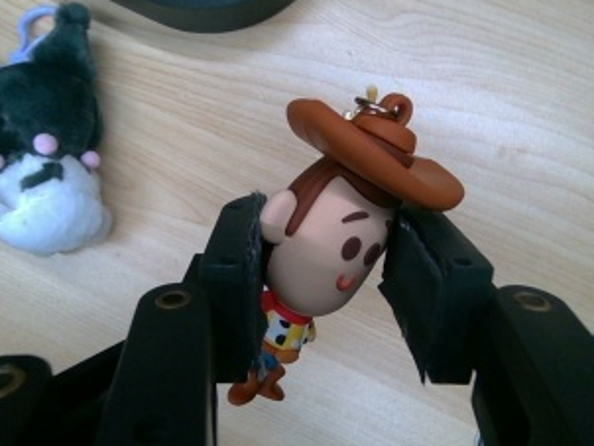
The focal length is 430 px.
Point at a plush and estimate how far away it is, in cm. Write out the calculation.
Location: (18, 109)
Endpoints: (2, 67), (53, 252)
Apparent size = √((53 − 2)² + (252 − 67)²) = 192 px
Real size ≈ 9.6 cm
Distance from the camera = focal length × real size / apparent size = 430 × 9.6 / 192 = 21.5 cm
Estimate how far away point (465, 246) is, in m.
0.08
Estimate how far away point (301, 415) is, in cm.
24.7
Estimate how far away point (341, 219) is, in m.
0.09
